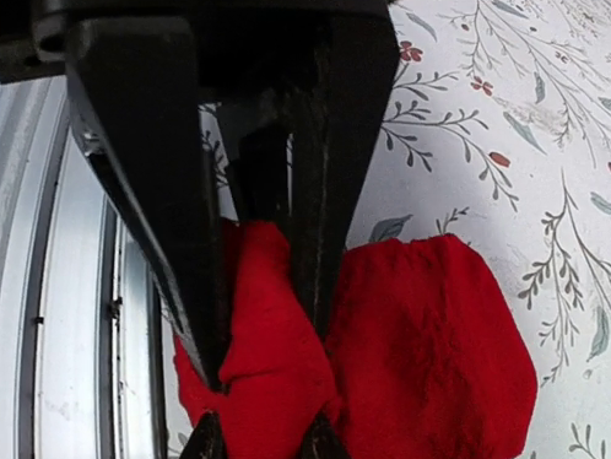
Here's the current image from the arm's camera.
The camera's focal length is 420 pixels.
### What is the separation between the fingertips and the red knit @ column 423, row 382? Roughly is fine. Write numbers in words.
Two inches

